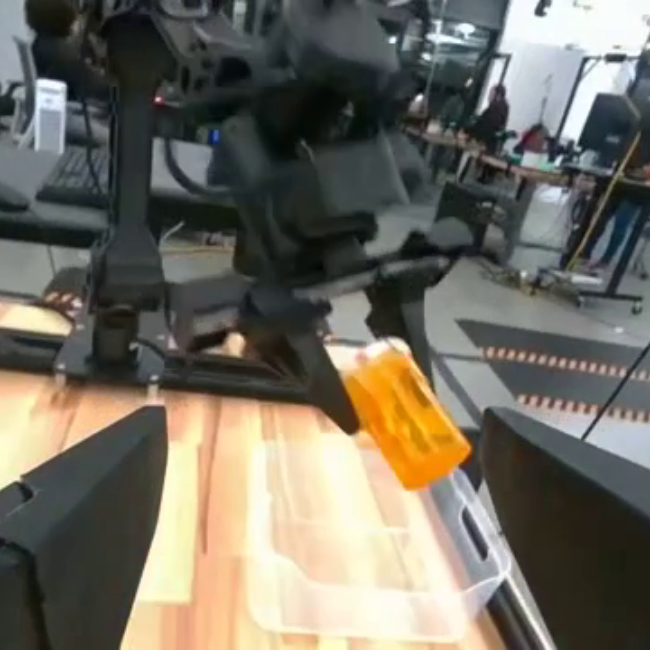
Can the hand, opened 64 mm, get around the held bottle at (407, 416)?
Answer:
Yes
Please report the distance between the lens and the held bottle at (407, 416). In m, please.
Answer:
0.289
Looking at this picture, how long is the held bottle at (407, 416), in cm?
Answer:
7.2
